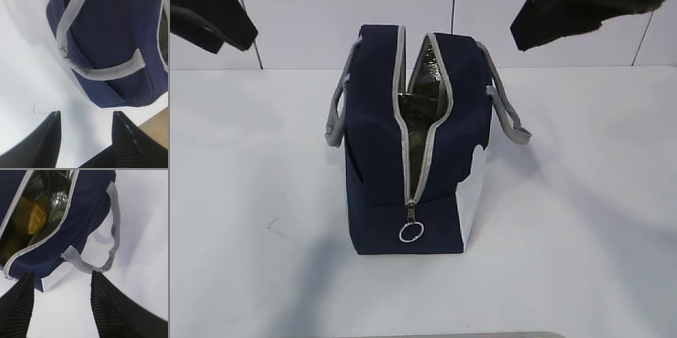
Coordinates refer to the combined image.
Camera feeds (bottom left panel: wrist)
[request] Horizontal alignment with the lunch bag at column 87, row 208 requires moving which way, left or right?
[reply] Right.
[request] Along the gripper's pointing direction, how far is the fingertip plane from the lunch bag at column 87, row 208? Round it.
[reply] About 5 inches.
